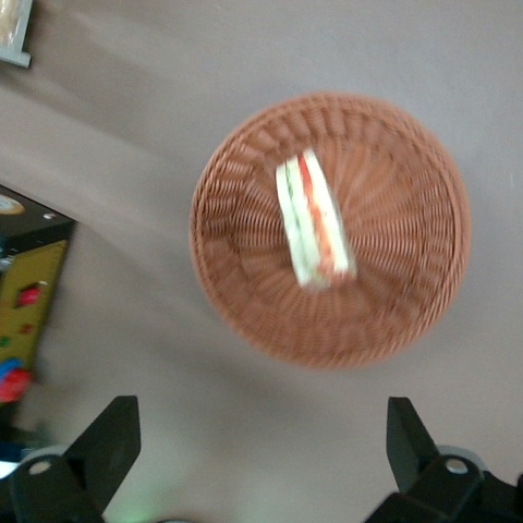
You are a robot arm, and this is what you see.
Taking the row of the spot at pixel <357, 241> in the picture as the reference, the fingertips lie below it.
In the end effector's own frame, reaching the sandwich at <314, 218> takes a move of 29 mm to the right, 58 mm up and 247 mm forward.
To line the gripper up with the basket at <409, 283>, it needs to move 141 mm to the right.
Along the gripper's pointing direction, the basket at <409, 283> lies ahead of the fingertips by 321 mm.
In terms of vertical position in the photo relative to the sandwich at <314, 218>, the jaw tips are further down.
